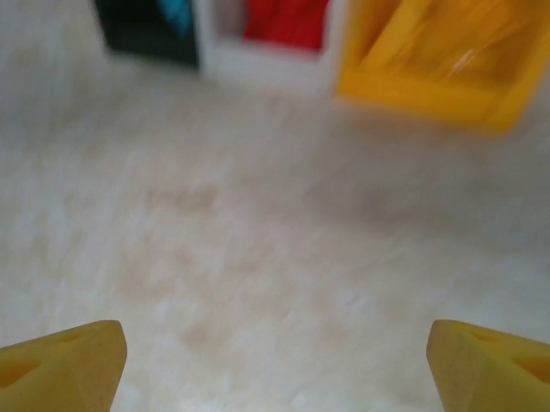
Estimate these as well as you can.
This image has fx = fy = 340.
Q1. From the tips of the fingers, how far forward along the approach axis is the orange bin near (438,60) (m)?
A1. 0.194 meters from the fingertips.

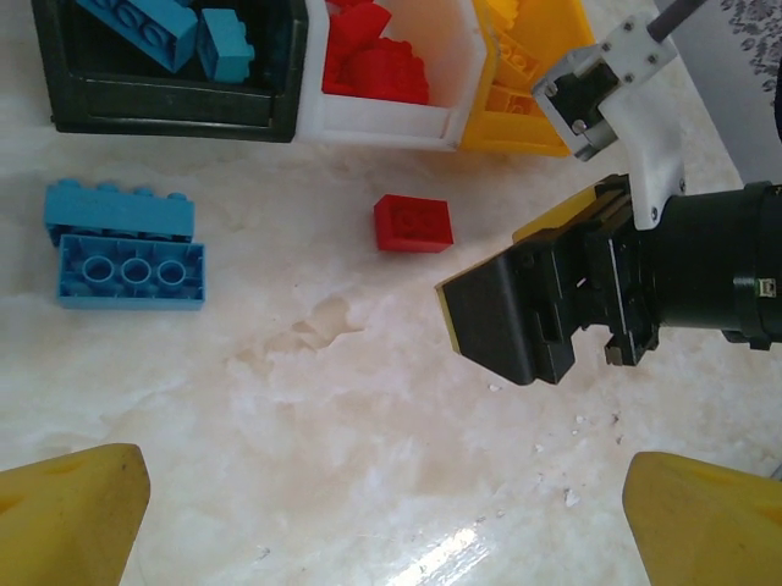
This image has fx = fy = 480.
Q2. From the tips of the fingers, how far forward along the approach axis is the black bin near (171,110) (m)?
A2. 0.194 meters from the fingertips.

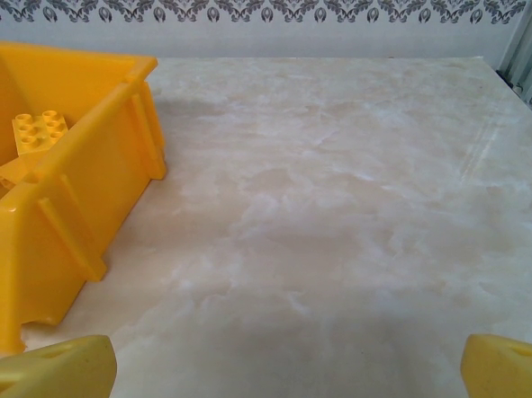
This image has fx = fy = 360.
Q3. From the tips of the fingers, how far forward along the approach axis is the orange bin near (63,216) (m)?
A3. 0.077 meters from the fingertips.

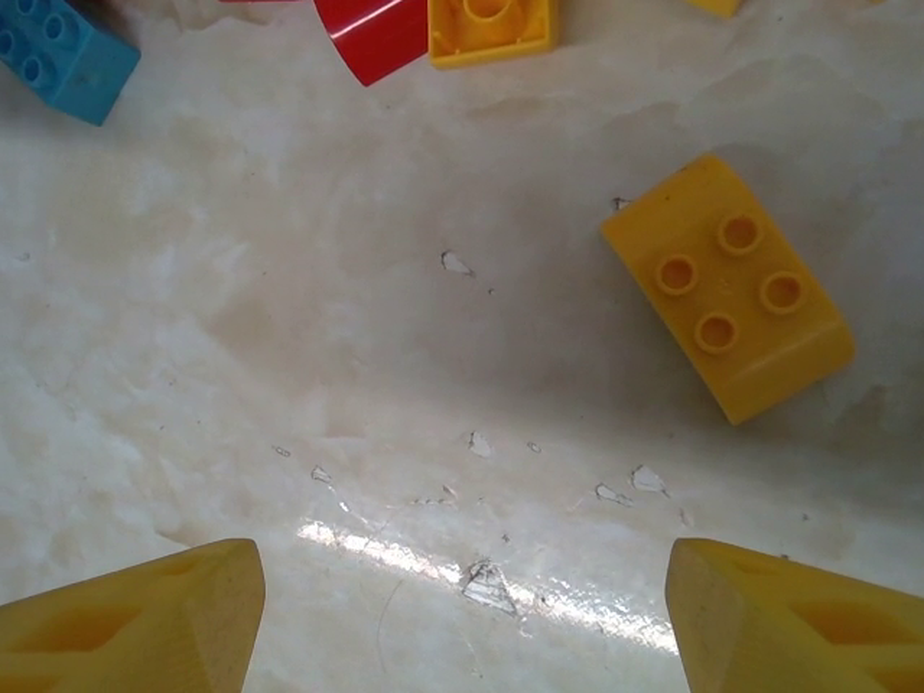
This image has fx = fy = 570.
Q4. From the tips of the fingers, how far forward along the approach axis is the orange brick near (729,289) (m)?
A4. 0.053 meters from the fingertips.

